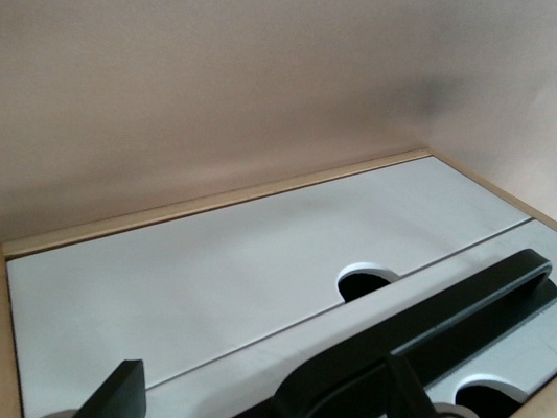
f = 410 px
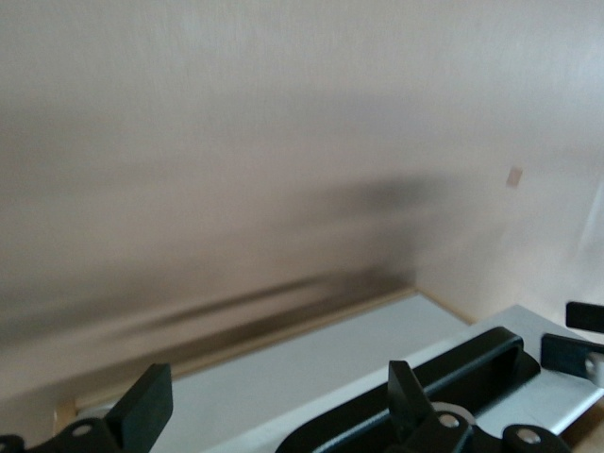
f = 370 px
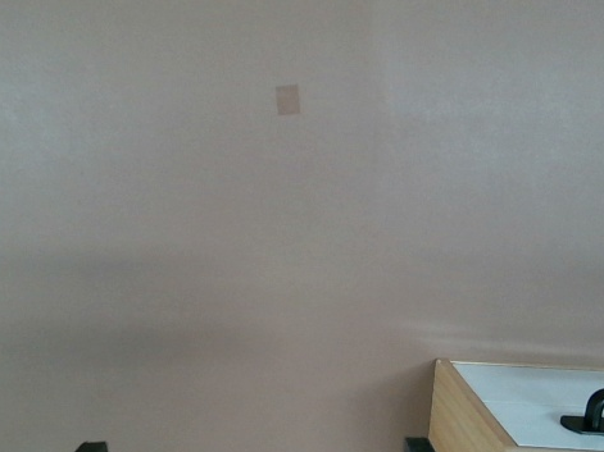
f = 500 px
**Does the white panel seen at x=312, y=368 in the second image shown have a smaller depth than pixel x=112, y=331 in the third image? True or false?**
true

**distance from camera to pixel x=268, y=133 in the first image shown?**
27.2 centimetres

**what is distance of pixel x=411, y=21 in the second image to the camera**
29.1 centimetres

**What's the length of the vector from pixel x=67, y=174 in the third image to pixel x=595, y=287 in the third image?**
60.0 centimetres

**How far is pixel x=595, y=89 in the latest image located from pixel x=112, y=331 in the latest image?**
58.7 centimetres

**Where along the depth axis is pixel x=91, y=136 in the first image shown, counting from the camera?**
21.1 centimetres

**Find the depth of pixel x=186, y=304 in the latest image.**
55.4 centimetres

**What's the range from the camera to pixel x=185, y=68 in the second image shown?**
21.6 centimetres

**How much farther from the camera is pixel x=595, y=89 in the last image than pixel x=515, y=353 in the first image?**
34.2 centimetres

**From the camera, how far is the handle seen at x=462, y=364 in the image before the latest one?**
24.7 centimetres

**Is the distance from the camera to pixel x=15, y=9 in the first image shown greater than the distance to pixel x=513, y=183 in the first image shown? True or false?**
false

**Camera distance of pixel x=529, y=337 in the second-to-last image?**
30.0 centimetres

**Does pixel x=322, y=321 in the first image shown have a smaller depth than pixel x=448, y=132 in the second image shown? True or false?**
true

